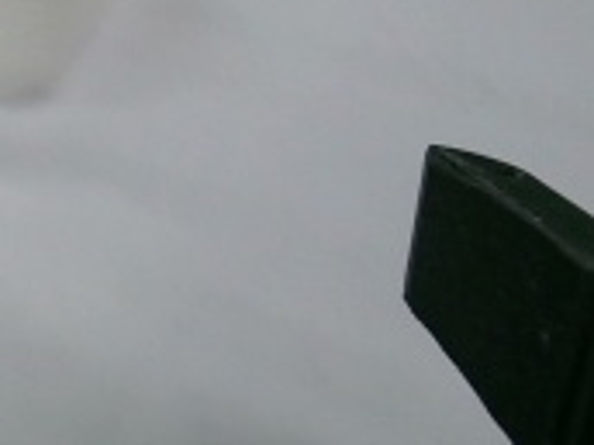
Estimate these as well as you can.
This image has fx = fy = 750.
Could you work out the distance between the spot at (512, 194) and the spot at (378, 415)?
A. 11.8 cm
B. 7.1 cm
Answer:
A. 11.8 cm
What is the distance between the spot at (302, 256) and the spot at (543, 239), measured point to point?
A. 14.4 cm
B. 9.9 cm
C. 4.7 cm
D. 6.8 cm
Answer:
A. 14.4 cm
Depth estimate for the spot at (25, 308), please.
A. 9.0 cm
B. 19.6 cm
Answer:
B. 19.6 cm
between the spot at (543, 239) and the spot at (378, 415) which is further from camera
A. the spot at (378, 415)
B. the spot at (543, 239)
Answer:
A. the spot at (378, 415)
